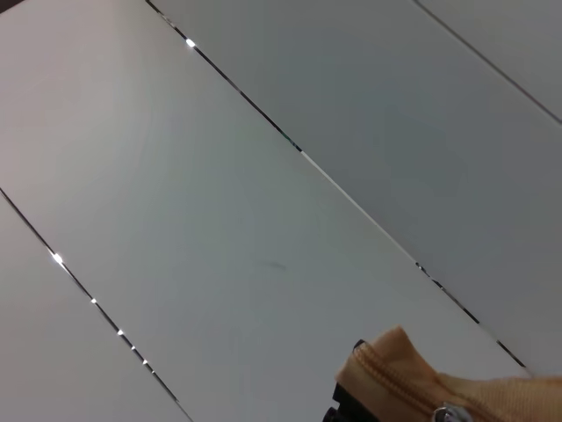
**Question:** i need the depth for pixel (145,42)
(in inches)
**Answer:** Roughly 37 in

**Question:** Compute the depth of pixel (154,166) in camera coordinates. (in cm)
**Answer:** Roughly 86 cm

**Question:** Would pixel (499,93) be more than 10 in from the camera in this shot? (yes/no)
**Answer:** Yes

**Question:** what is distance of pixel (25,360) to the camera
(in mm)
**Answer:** Roughly 739 mm

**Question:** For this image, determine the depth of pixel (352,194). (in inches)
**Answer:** Roughly 34 in

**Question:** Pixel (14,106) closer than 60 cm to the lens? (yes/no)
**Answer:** No

